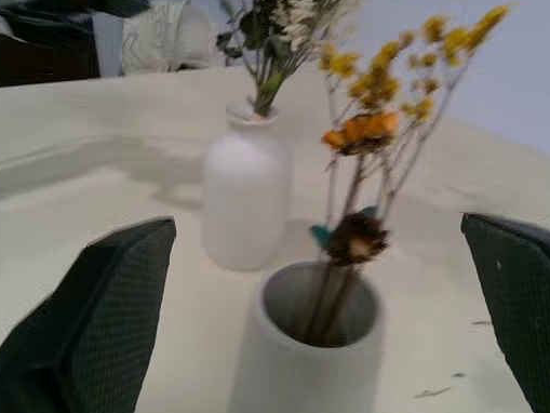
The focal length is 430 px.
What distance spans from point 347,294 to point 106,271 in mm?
147

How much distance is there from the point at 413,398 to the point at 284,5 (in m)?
0.283

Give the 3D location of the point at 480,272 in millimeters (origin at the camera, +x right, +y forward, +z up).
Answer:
(47, 96, -15)

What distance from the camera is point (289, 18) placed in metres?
0.278

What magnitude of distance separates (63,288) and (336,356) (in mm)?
128

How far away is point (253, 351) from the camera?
0.634ft

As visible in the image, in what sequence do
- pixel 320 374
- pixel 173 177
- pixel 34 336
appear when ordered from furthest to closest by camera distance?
pixel 173 177 > pixel 320 374 > pixel 34 336

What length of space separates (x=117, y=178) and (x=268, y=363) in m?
0.387

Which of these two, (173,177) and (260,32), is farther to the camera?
(173,177)

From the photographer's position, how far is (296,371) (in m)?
0.177

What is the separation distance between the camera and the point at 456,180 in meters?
0.576

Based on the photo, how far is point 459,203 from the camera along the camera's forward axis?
1.721 feet

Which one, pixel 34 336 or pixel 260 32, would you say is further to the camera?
pixel 260 32

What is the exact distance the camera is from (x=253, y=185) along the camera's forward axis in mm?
348

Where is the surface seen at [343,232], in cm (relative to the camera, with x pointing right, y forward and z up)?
(3.1, 19.1, -1.2)

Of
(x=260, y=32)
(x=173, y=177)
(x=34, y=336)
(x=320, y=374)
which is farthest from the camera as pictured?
(x=173, y=177)

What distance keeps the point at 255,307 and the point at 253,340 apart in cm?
1.5

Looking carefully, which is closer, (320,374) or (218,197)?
(320,374)

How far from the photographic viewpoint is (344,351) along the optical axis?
0.565 feet

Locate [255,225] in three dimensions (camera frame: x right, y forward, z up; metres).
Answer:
(-0.016, 0.366, -0.016)

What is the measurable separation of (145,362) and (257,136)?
0.275 meters

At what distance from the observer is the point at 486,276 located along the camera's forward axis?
9.3 cm

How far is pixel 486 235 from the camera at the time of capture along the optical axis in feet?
0.296
